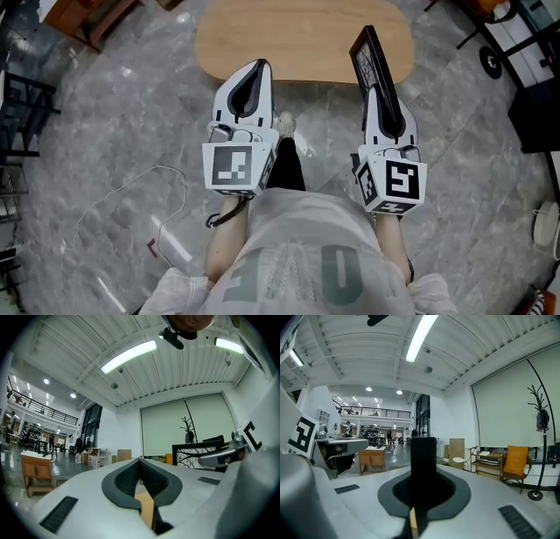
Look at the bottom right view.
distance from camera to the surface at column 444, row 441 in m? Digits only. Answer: 2.77
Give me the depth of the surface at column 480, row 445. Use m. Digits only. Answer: 1.60
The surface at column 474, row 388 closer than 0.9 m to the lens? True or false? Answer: False
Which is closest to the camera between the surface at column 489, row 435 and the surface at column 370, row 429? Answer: surface at column 489, row 435
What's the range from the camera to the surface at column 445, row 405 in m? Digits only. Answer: 2.83
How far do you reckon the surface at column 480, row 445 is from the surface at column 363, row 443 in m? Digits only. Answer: 2.28
